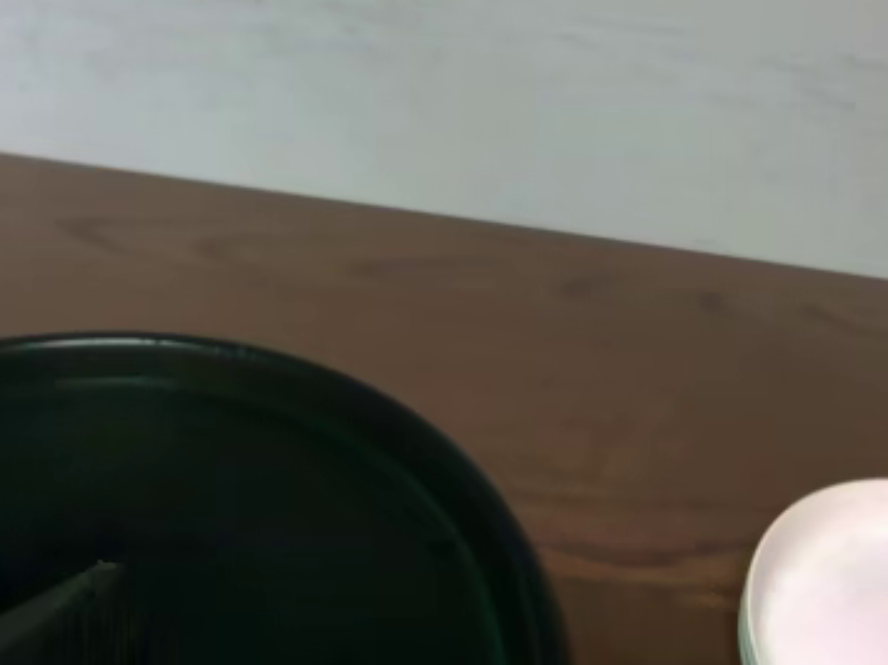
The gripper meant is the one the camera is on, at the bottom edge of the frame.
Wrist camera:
[request] Which side would I find the white plate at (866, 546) on relative to my fingers, left or right?
a: left
b: right
[reply] b
[request] How far off is the white plate from whoever took this picture?
a: 15.7cm
b: 33.1cm
[reply] b
